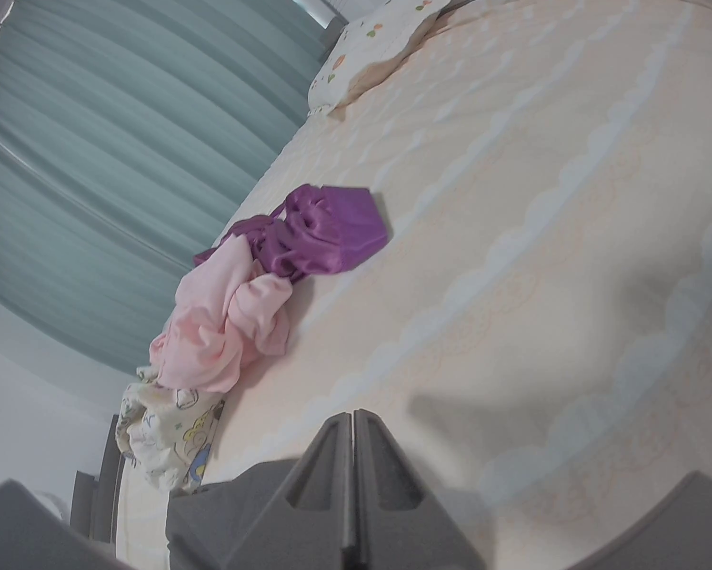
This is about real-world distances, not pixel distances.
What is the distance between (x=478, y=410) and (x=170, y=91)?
1.69m

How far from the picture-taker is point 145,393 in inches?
6.90

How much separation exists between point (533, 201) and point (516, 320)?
0.06m

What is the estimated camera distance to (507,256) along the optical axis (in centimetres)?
10.7

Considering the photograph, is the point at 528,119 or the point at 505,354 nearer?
the point at 505,354

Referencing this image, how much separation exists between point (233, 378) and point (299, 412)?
7.6 cm

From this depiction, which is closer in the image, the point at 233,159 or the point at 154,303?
the point at 233,159

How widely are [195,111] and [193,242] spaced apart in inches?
31.86

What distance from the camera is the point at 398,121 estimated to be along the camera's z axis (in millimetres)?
263

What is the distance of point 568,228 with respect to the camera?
0.294 ft

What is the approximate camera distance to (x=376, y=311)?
153 mm

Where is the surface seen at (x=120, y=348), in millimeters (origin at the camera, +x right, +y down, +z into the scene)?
(-2191, 590, 1695)

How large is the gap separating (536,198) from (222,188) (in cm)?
159.0

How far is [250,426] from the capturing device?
186mm

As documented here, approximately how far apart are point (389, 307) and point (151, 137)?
1659mm

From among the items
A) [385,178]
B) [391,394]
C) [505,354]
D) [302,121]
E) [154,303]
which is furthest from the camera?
[154,303]

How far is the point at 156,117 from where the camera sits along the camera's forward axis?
0.94 metres

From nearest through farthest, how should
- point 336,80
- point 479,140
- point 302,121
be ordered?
1. point 479,140
2. point 336,80
3. point 302,121

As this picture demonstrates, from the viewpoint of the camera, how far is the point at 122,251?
4.207 ft

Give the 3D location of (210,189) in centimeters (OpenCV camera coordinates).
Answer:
(-86.8, -57.5, 128.9)

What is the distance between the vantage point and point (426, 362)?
0.11 metres

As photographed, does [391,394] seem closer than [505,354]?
No

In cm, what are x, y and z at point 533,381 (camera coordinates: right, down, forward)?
(6.6, 3.5, 7.7)
